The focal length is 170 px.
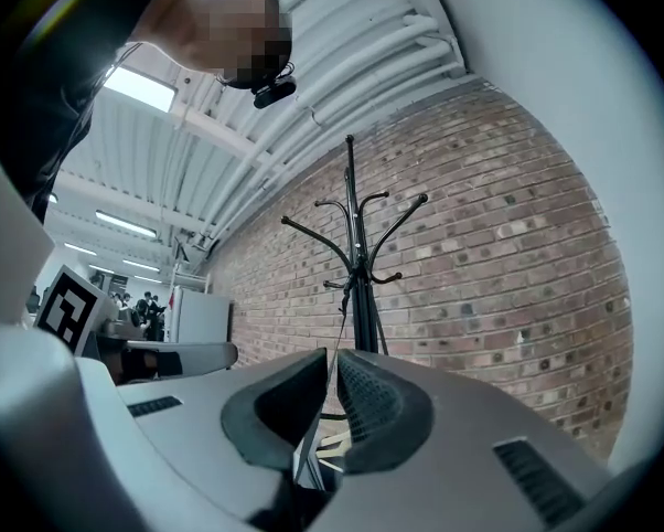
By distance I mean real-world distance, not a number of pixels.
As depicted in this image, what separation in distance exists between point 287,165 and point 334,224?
2.645 ft

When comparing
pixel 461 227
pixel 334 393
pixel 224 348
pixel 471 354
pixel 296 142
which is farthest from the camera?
pixel 296 142

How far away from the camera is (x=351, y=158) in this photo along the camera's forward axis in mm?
408

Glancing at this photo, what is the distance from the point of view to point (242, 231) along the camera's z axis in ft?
6.506

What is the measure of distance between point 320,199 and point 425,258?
79.6 cm

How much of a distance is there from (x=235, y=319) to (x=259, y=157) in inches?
64.38

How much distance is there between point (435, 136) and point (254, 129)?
1.528 metres

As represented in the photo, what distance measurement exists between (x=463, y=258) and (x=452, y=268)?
0.179 ft

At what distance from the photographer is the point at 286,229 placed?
1273 millimetres

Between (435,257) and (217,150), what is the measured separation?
84.54 inches

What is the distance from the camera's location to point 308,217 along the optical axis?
44.39 inches

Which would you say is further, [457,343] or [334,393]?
[334,393]

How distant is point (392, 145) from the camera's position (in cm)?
82.4

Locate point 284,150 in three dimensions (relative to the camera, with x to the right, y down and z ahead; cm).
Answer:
(-37.4, -90.8, 112.5)

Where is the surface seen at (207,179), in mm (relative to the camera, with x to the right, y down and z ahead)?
(-1567, -1099, 1665)

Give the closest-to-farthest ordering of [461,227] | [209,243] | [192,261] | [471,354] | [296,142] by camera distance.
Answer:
[471,354] < [461,227] < [296,142] < [209,243] < [192,261]

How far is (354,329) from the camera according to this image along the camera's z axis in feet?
1.239

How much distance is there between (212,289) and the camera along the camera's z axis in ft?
7.725

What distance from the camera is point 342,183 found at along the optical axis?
3.280 feet

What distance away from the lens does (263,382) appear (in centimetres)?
6.0

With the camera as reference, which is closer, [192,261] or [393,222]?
[393,222]

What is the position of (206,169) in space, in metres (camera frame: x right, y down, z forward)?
(-1.490, -1.155, 1.532)

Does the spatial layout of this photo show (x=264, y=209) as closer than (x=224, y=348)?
No
